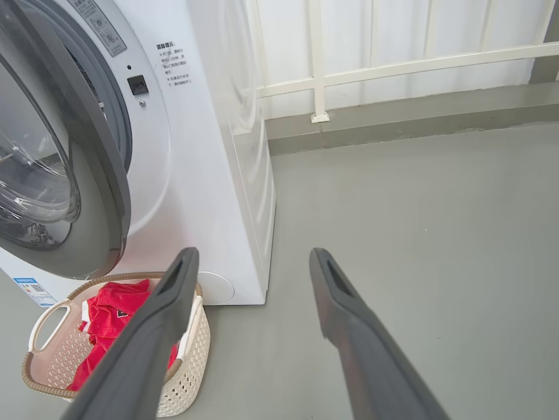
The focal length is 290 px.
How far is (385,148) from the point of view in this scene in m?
1.15

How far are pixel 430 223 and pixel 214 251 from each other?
56.2 cm

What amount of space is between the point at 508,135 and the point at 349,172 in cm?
56.6

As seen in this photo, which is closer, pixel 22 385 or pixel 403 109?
pixel 22 385

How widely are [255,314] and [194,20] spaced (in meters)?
0.52

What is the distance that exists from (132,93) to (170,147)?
0.08 meters

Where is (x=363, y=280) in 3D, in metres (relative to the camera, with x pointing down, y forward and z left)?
(0.157, 0.643, -0.182)

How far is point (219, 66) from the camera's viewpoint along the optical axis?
1.291ft

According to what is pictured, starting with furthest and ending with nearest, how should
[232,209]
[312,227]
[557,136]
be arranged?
[557,136] > [312,227] > [232,209]

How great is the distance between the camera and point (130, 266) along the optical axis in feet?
1.76

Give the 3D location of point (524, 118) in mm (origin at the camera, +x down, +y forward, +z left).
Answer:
(-326, 1126, -874)

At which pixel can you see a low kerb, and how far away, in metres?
[425, 116], 1.155 metres

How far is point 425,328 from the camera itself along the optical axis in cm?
53.5

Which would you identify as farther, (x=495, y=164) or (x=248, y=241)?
(x=495, y=164)

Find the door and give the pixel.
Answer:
(99, 233)

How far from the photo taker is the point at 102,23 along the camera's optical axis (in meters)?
0.32

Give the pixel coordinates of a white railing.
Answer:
(397, 69)

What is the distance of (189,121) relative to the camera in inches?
14.56

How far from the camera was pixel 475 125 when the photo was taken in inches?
45.25

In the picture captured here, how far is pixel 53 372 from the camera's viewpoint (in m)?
0.43
